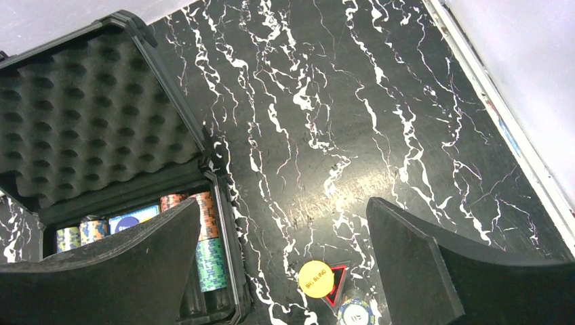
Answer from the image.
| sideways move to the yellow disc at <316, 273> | 4.7 cm to the right. |
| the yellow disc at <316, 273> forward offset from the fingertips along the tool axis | 6.1 cm. |
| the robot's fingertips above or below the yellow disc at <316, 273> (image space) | Above. |
